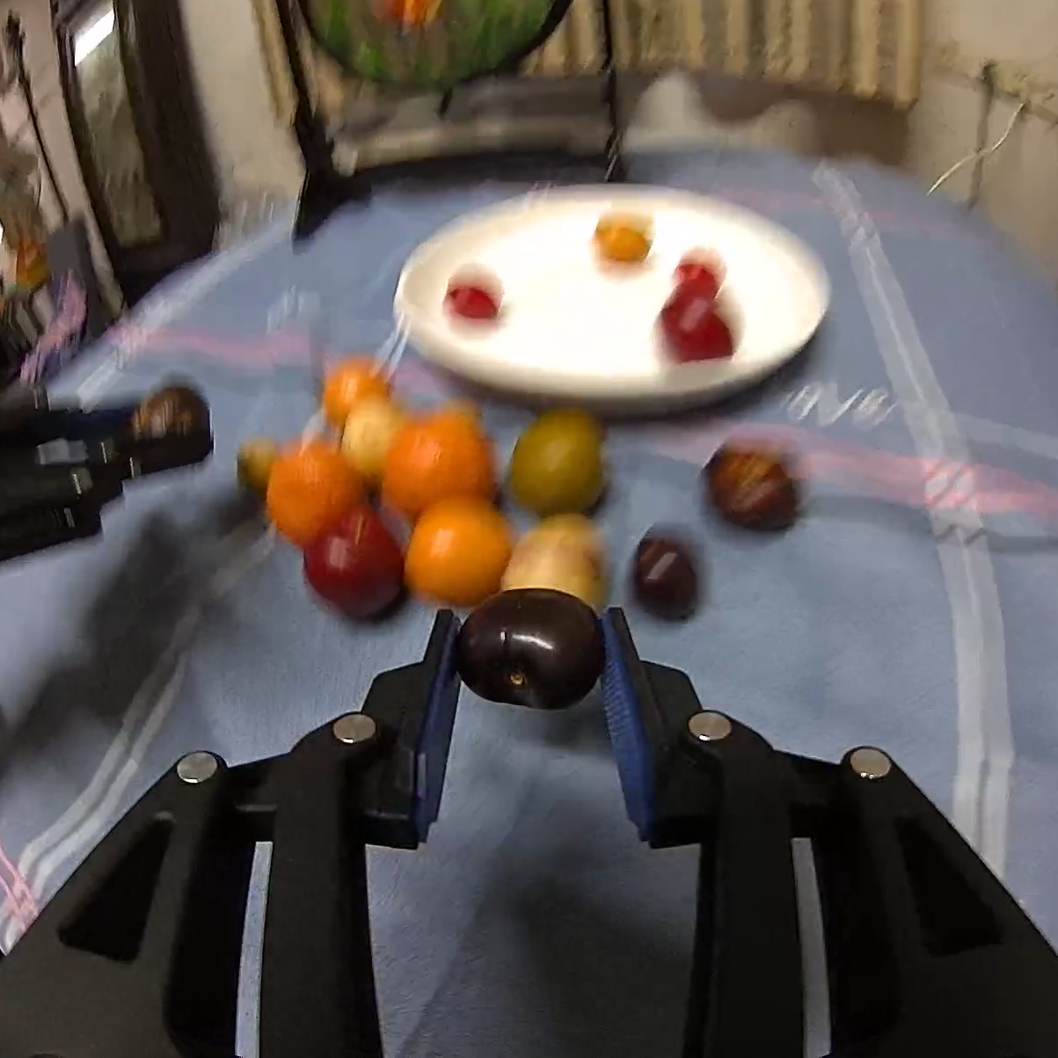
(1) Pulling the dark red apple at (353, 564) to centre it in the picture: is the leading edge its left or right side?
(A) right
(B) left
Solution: A
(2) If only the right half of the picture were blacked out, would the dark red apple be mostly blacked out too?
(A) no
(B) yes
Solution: A
